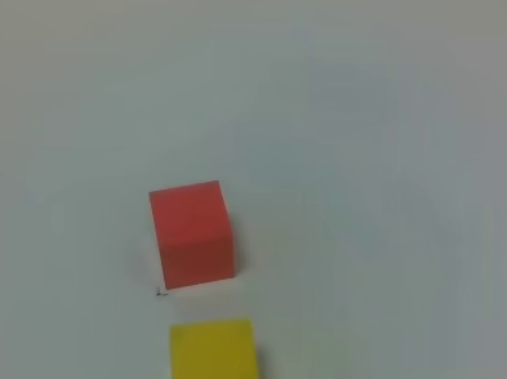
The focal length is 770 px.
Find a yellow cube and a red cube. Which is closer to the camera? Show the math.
Yellow cube: at (216, 375), depth ~ 35.9 cm
Red cube: at (191, 231), depth ~ 41.3 cm
Comparison: 35.9 < 41.3
Answer: yellow cube
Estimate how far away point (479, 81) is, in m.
0.53
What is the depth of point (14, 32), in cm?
62.1
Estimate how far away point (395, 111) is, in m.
0.52
